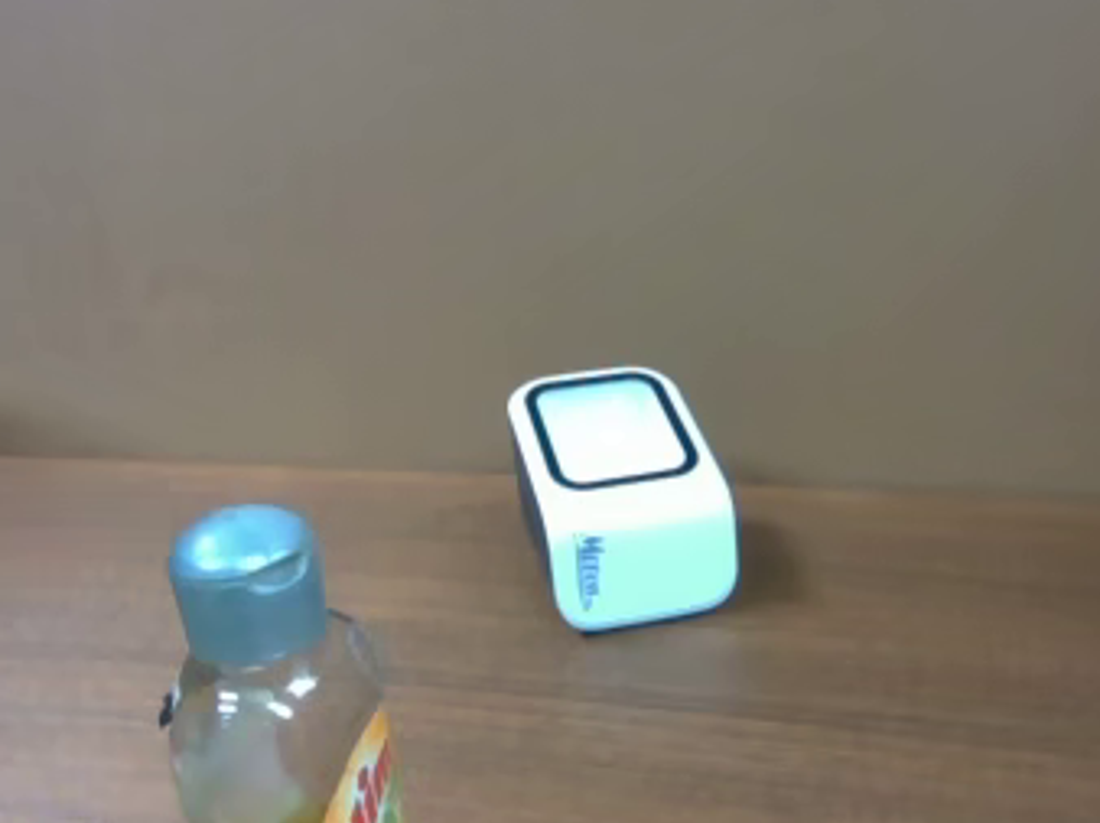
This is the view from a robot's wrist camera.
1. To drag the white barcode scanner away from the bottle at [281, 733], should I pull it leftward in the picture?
no
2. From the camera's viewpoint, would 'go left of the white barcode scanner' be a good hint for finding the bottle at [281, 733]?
yes
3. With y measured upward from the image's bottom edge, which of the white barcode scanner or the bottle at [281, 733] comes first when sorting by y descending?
the white barcode scanner
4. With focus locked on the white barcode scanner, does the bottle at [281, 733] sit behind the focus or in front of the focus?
in front of the focus
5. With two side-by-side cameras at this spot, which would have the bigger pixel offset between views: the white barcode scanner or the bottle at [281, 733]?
the bottle
